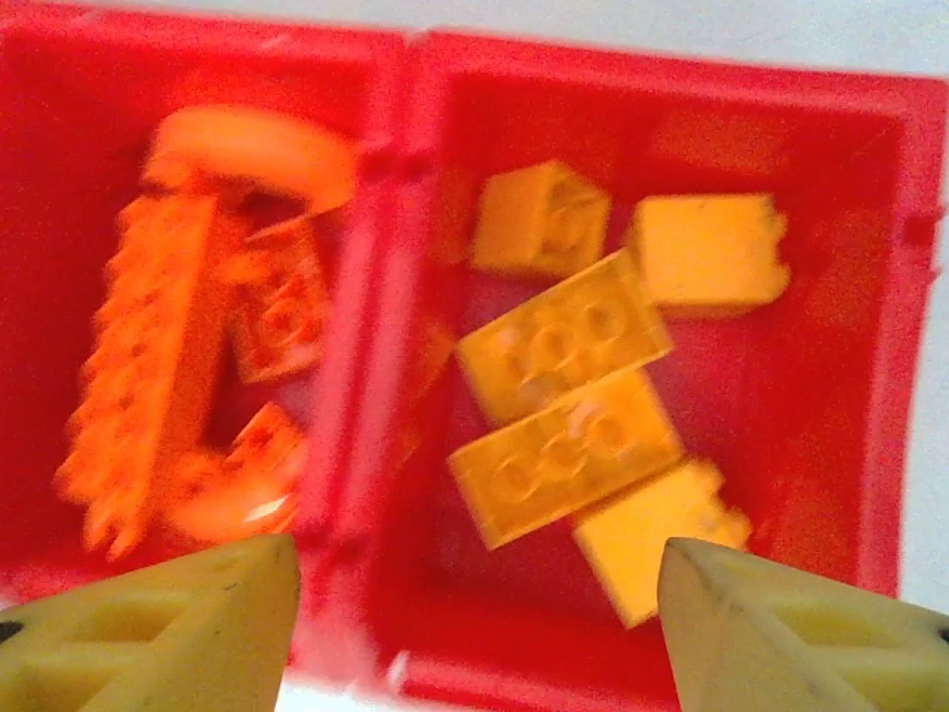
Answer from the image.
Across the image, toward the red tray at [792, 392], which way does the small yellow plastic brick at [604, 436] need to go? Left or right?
right
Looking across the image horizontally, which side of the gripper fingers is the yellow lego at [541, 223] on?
right
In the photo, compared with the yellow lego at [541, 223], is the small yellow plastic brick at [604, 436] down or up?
down
